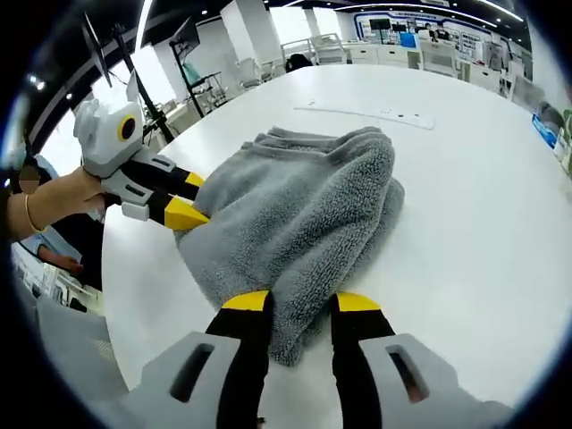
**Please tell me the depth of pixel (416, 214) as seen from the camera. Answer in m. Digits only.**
0.149

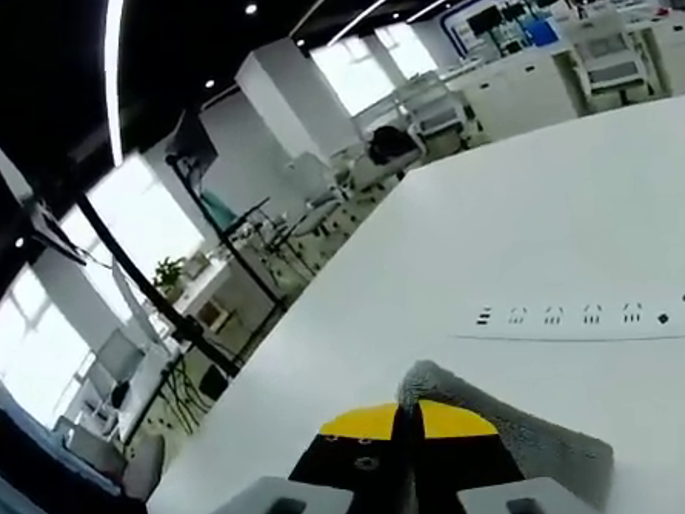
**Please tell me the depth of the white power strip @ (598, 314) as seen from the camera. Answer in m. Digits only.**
0.237

